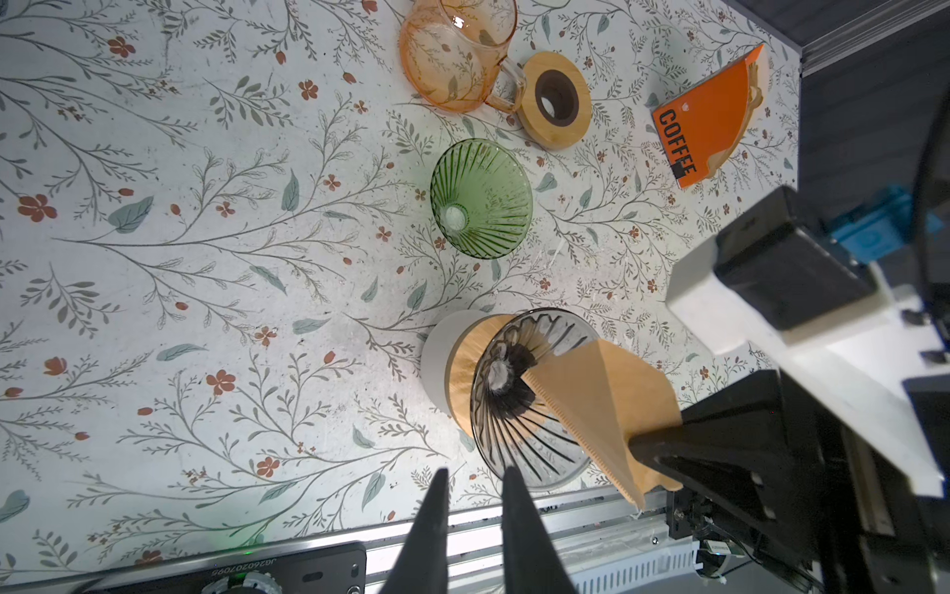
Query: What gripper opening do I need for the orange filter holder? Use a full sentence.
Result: The real width of the orange filter holder is roughly 8.5 cm.
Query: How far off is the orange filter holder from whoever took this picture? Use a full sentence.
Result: The estimated depth of the orange filter holder from the camera is 42.8 cm.
